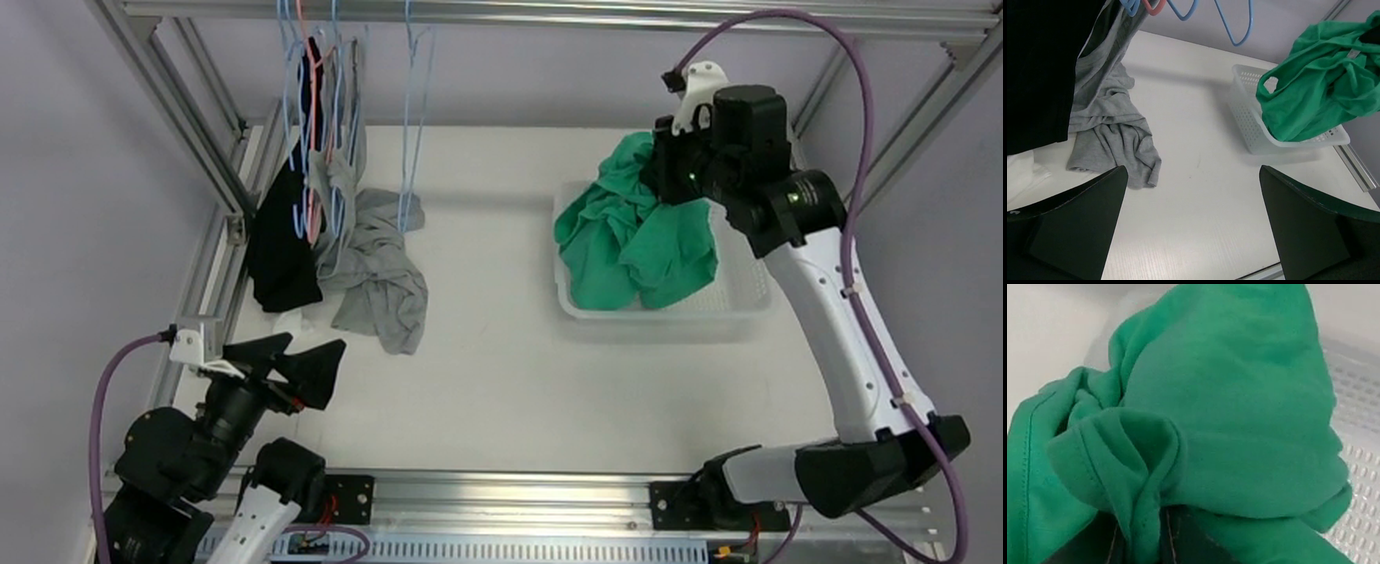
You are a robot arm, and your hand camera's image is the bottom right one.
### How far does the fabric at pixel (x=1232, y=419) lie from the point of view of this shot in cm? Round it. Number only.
15

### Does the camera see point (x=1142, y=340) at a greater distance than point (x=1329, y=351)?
No

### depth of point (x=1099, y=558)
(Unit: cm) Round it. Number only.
8

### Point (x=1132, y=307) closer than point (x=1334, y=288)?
Yes

